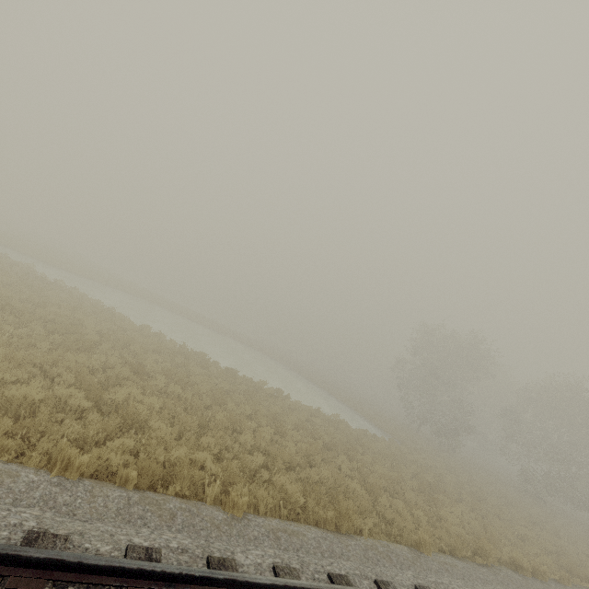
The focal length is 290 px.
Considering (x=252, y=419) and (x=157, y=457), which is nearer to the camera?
(x=157, y=457)

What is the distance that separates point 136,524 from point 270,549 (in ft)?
7.25

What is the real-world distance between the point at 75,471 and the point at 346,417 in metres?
24.5

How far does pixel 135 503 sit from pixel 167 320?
1192 inches

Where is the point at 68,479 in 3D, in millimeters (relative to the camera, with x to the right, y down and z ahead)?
(-3428, 2814, 4469)

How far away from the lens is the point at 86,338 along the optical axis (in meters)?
11.9

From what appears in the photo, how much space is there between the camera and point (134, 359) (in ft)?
40.7

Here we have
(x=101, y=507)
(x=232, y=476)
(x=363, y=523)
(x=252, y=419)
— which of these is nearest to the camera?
(x=101, y=507)

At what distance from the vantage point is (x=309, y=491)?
7.79 metres

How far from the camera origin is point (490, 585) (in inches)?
290

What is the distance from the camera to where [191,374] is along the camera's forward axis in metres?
14.0

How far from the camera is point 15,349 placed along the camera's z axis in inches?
334

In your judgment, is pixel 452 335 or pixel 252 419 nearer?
pixel 252 419

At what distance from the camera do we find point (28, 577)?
282cm

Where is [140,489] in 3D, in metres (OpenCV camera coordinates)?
(-2.80, 3.53, 5.34)

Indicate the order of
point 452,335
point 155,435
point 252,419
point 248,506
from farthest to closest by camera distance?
point 452,335, point 252,419, point 155,435, point 248,506

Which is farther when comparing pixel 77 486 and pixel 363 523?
pixel 363 523

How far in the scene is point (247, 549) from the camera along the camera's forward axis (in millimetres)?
4613

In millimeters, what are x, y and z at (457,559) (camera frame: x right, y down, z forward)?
(4732, 7665, 8531)

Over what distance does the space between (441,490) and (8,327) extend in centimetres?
1890
